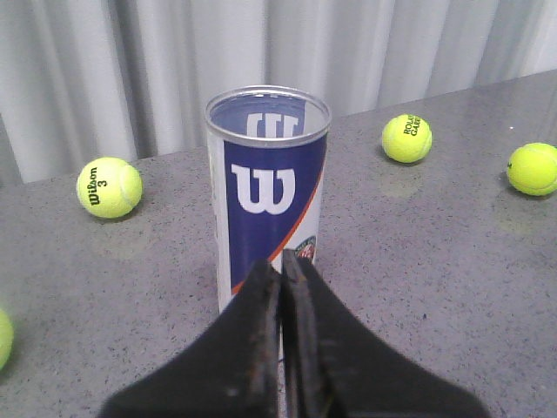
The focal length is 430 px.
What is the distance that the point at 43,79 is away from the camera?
0.52 meters

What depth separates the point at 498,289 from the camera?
0.41 m

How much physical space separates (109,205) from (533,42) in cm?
87.4

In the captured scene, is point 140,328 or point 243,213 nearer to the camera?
point 243,213

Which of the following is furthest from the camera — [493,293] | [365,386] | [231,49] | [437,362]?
[231,49]

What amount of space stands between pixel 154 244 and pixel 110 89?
0.22 metres

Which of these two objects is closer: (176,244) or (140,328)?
(140,328)

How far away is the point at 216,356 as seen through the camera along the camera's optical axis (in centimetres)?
7.1

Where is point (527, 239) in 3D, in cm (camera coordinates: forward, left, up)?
(47.0, -27.1, -5.5)

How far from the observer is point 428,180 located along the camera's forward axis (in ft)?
1.86

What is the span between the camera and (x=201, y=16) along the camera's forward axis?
572mm

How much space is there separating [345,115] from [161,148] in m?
0.34

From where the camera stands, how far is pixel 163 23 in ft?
1.76

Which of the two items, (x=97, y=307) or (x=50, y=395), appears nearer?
(x=50, y=395)

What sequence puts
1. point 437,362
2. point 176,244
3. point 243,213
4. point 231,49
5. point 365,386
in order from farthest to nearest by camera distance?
point 231,49, point 176,244, point 437,362, point 243,213, point 365,386

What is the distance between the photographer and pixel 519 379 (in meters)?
0.33

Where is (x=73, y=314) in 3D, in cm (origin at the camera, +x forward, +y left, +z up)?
(37.7, 18.0, -10.9)

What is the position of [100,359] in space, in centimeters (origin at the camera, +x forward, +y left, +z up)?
(34.1, 14.2, -13.4)

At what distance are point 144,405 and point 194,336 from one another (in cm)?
32.3

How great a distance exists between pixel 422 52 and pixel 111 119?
55.5 cm

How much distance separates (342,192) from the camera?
54.0 centimetres

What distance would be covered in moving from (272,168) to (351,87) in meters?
0.57

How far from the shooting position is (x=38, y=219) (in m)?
0.49
